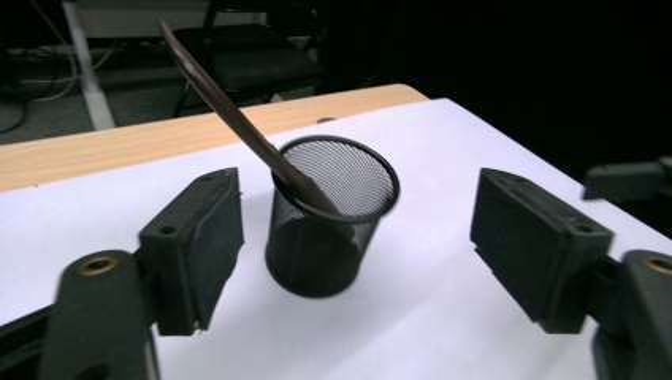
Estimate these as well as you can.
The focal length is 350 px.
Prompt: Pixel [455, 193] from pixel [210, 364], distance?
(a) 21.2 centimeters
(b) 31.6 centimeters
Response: (b) 31.6 centimeters

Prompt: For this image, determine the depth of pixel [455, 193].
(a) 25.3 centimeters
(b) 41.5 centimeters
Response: (b) 41.5 centimeters

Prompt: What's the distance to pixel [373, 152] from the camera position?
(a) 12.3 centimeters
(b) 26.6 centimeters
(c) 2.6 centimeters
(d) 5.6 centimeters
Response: (b) 26.6 centimeters

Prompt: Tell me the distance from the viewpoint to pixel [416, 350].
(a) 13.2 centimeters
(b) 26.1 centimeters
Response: (b) 26.1 centimeters

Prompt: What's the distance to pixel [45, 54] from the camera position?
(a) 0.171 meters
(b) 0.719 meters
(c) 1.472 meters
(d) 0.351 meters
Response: (c) 1.472 meters

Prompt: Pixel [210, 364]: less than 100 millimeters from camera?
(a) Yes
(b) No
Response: (b) No

